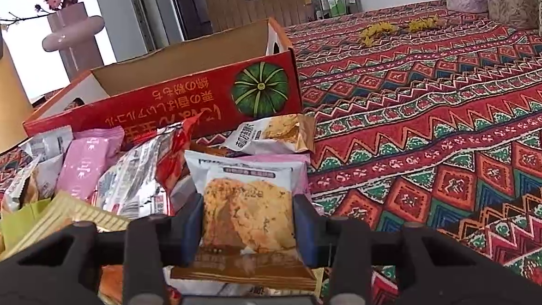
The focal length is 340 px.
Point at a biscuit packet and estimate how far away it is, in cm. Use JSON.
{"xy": [287, 134], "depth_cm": 29.2}
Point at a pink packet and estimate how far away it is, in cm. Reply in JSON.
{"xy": [84, 163], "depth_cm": 29.1}
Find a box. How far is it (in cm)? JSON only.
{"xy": [233, 76], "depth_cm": 33.0}
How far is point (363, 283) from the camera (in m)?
0.061
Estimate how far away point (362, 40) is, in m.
0.543
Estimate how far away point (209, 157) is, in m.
0.154
